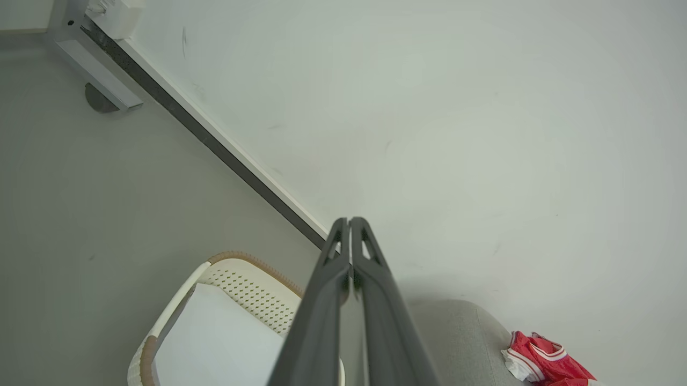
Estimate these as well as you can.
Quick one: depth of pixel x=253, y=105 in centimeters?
61.3

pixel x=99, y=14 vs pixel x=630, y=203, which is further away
pixel x=630, y=203

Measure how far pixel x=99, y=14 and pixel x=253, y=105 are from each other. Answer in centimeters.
35.1

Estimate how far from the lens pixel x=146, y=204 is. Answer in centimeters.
49.9

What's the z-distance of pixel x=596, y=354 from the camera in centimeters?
88.5

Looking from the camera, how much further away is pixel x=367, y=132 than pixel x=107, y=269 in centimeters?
20.4

